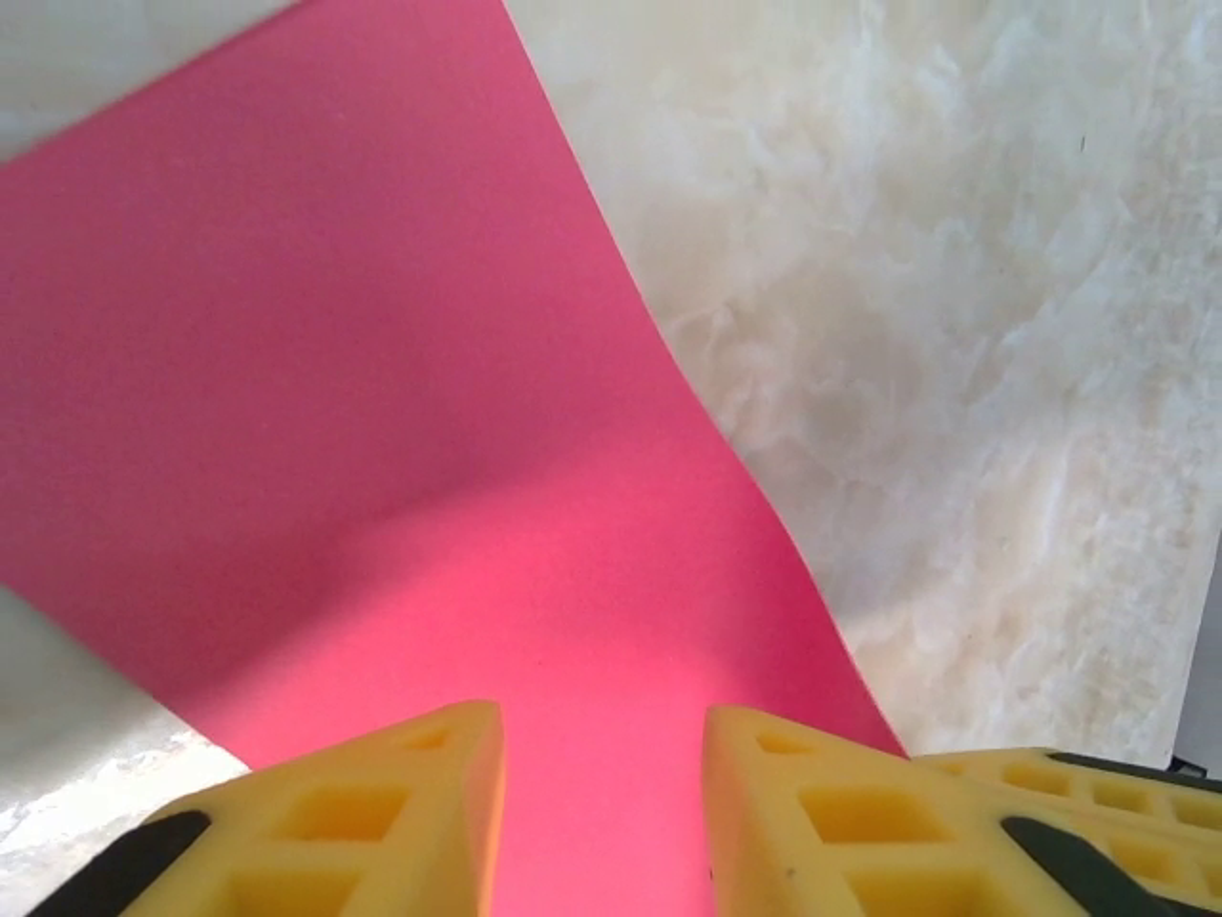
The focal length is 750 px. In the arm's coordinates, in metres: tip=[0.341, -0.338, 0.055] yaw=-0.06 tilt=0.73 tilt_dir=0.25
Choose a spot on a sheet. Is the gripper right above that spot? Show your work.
Sheet: at (382, 383)
Going straight down, the gripper lands at: (450, 630)
Error right in the picture ≈ -0.009 m
Error up in the picture ≈ 0.042 m
Picture right, in the arm's axes = (cos(yaw), sin(yaw)) = (cos(-0.06), sin(-0.06)) = (0.998, -0.060)
Picture up, in the arm's axes = (-sin(yaw), cos(yaw)) = (0.060, 0.998)
Move = error right · picture right + error up · picture up = -0.009 · (0.998, -0.060) + 0.042 · (0.060, 0.998) = (-0.006, 0.042) m
New position = tip + move = (0.341, -0.338) + (-0.006, 0.042) = (0.335, -0.296) m
Length of the move = √((-0.006)² + 0.042²) = 0.042 m
Lined up (within 0.02 m)? 0.042 ≥ 0.02, so no
